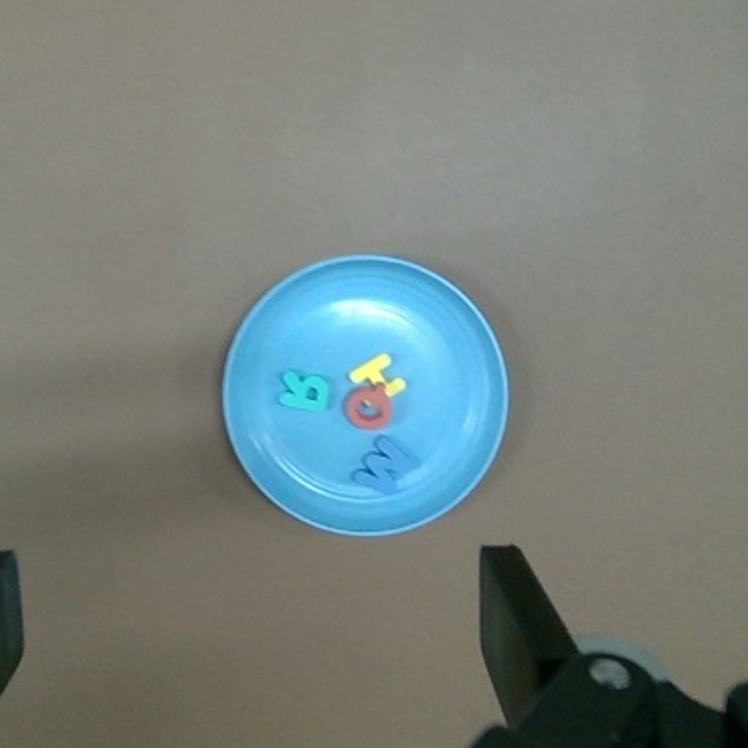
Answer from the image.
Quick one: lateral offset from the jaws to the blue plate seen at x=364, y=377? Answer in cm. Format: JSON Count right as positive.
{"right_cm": 5.8}
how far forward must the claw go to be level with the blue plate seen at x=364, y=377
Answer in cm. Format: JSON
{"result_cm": 39.2}
